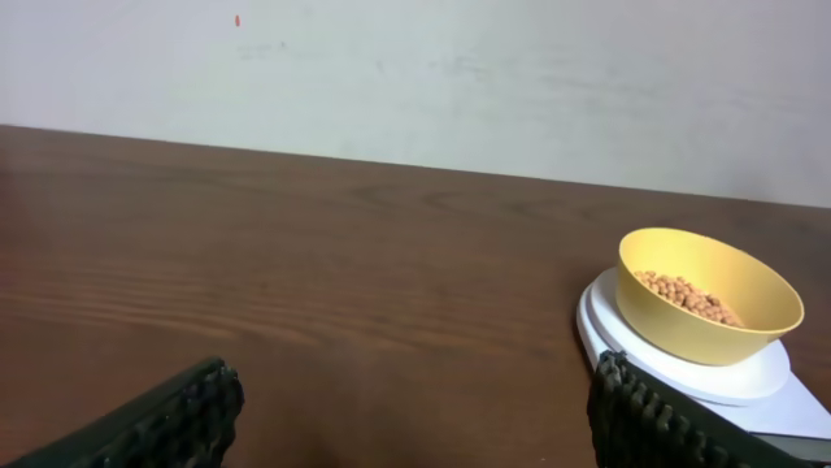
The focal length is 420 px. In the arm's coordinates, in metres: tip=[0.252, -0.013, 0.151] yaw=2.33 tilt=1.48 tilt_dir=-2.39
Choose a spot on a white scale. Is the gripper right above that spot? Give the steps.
White scale: at (751, 390)
Where the gripper would land: below the picture
Gap right in the picture ≈ 0.235 m
Gap up in the picture ≈ 0.119 m
Picture right, in the arm's axes = (cos(yaw), sin(yaw)) = (cos(2.33), sin(2.33)) = (-0.688, 0.725)
Picture up, in the arm's axes = (-sin(yaw), cos(yaw)) = (-0.725, -0.688)
Move = gap right * picture right + gap up * picture up = 0.235 * (-0.688, 0.725) + 0.119 * (-0.725, -0.688) = (-0.248, 0.089) m
Goal = tip + move = (0.252, -0.013) + (-0.248, 0.089) = (0.004, 0.076) m
Distance to move = sqrt((-0.248)^2 + 0.089^2) = 0.263 m
Lined up (within 0.02 m)? 0.263 >= 0.02, so no
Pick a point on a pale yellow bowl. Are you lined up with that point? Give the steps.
Pale yellow bowl: at (673, 252)
Where the gripper would land: below the picture
Gap right in the picture ≈ 0.227 m
Gap up in the picture ≈ 0.232 m
Picture right, in the arm's axes = (cos(yaw), sin(yaw)) = (cos(2.33), sin(2.33)) = (-0.688, 0.725)
Picture up, in the arm's axes = (-sin(yaw), cos(yaw)) = (-0.725, -0.688)
Move = gap right * picture right + gap up * picture up = 0.227 * (-0.688, 0.725) + 0.232 * (-0.725, -0.688) = (-0.324, 0.005) m
Goal = tip + move = (0.252, -0.013) + (-0.324, 0.005) = (-0.072, -0.008) m
Distance to move = sqrt((-0.324)^2 + 0.005^2) = 0.324 m
Lined up (within 0.02 m)? 0.324 >= 0.02, so no
